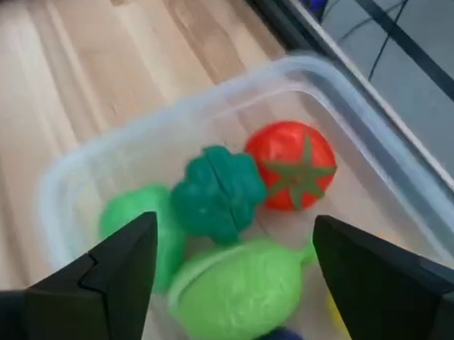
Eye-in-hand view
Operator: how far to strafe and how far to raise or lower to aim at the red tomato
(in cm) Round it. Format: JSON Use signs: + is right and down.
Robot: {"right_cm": 4, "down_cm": -1}
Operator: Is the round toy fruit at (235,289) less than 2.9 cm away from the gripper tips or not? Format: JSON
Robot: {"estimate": false}
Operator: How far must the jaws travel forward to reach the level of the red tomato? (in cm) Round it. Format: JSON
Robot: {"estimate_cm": 8}
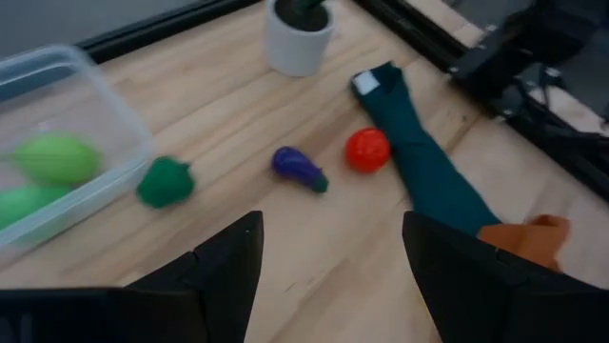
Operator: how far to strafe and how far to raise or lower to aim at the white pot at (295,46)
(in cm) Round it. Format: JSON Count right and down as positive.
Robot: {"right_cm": -3, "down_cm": -8}
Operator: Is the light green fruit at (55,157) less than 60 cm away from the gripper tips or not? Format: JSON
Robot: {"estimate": true}
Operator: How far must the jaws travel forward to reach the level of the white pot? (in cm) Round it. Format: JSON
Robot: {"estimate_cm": 35}
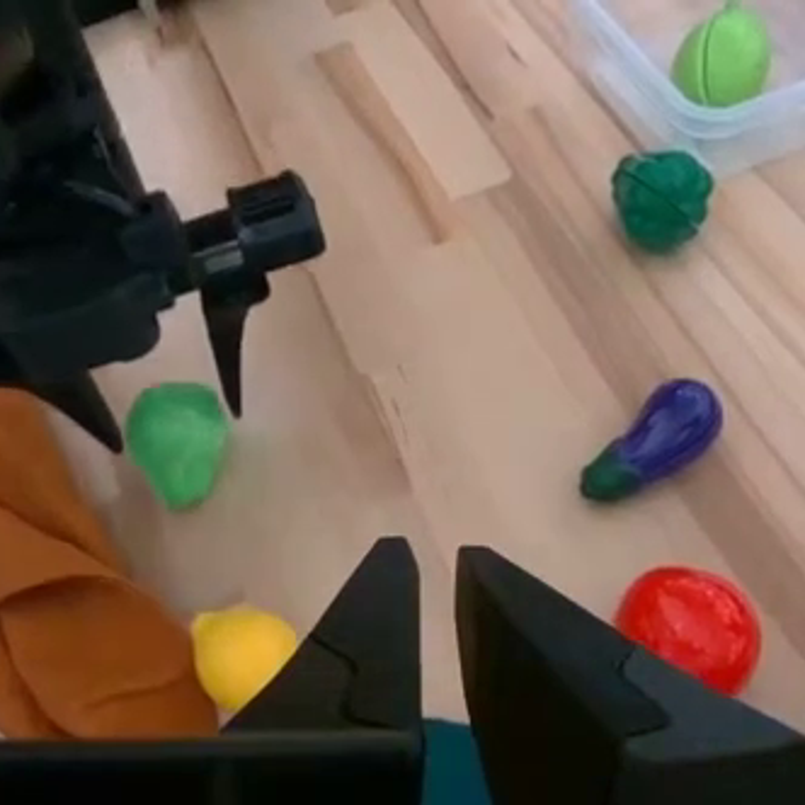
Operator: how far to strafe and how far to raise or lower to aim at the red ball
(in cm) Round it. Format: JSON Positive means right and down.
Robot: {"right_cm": 12, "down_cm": 11}
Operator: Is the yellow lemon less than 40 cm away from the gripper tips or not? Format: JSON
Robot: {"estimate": true}
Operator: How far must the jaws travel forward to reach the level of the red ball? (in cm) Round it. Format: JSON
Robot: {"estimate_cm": 16}
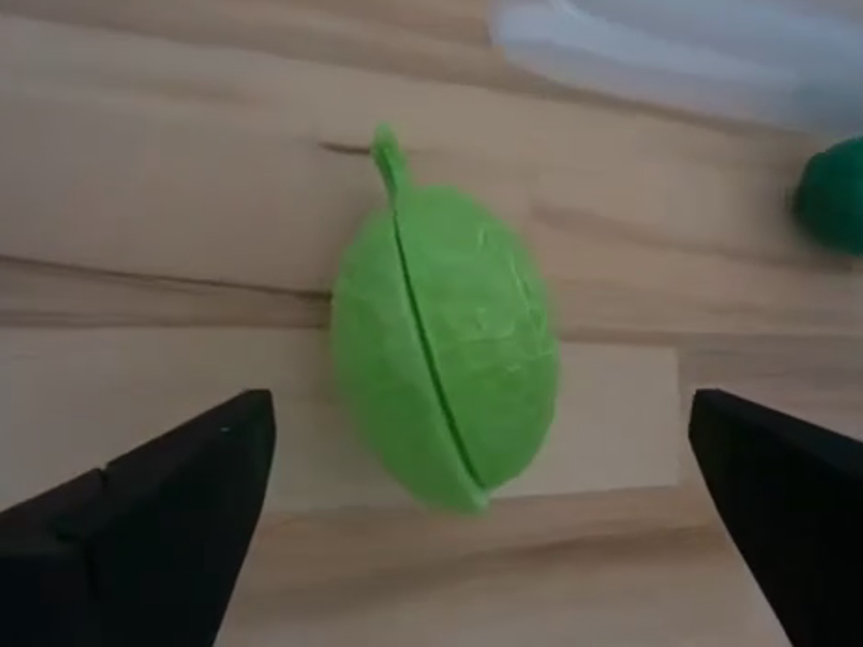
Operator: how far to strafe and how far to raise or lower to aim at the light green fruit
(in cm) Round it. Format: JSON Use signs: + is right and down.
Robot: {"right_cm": -1, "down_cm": -1}
